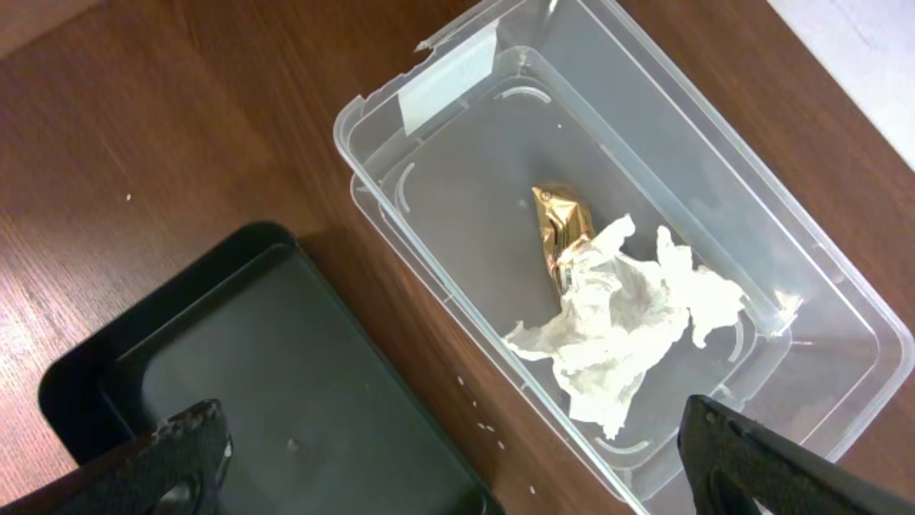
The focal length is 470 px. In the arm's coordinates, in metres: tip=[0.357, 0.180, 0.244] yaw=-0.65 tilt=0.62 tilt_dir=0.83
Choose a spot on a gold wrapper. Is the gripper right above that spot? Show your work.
Gold wrapper: at (564, 215)
Where the gripper would land: (433, 357)
Gap right in the image ≈ 0.090 m
Gap up in the image ≈ 0.102 m
Image right, in the arm's axes = (cos(yaw), sin(yaw)) = (cos(-0.65), sin(-0.65)) = (0.796, -0.605)
Image up, in the arm's axes = (-sin(yaw), cos(yaw)) = (0.605, 0.796)
Move = gap right × image right + gap up × image up = 0.090 × (0.796, -0.605) + 0.102 × (0.605, 0.796) = (0.133, 0.027) m
Target = tip + move = (0.357, 0.180) + (0.133, 0.027) = (0.490, 0.207) m
Length of the move = √(0.133² + 0.027²) = 0.136 m
Lined up (within 0.02 m)? 0.136 ≥ 0.02, so no
